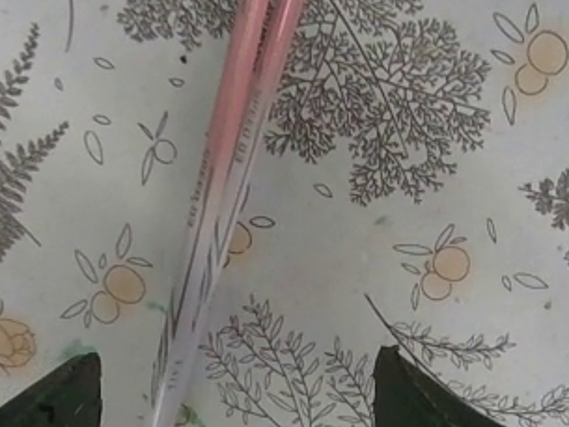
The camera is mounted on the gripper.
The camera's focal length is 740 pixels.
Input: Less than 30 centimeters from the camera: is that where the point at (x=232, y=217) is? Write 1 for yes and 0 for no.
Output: 1
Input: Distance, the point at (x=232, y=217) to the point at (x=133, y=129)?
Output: It's about 3.8 centimeters.
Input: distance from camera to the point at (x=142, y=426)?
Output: Somewhere near 20.9 centimeters.
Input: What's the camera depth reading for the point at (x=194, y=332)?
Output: About 21.1 centimeters from the camera.
